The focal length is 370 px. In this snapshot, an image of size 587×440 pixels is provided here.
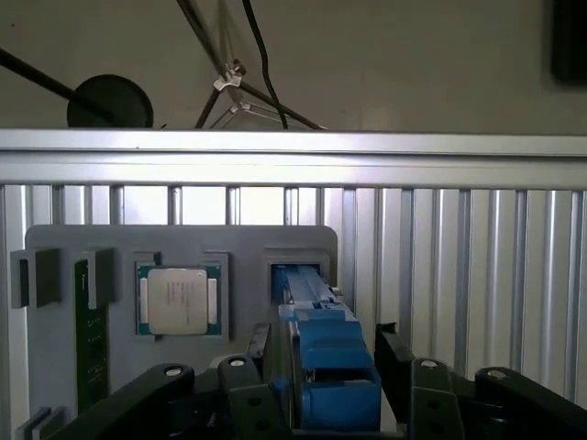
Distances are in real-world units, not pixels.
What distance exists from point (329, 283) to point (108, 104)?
95.4 centimetres

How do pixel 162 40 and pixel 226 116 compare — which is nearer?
pixel 226 116

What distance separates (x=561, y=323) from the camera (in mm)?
255

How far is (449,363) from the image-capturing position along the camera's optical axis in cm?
25.2

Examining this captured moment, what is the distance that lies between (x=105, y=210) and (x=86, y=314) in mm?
70

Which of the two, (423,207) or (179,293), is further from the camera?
(423,207)

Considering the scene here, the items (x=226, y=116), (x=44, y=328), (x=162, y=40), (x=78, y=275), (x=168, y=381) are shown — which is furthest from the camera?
(x=162, y=40)

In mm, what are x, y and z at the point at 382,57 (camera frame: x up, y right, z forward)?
(492, 260, 1058)

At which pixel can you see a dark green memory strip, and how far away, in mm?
[81, 339], 218 mm

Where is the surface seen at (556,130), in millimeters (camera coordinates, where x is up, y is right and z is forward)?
(281, 781, 1066)

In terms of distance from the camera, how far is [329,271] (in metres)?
0.247

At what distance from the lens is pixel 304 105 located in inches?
40.98

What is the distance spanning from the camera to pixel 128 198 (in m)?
0.250

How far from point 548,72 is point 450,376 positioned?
4.230 feet

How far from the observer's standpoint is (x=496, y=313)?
25.4 cm

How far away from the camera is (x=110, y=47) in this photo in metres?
1.033

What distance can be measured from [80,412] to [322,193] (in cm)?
20.3

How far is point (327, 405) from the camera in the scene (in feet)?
0.344
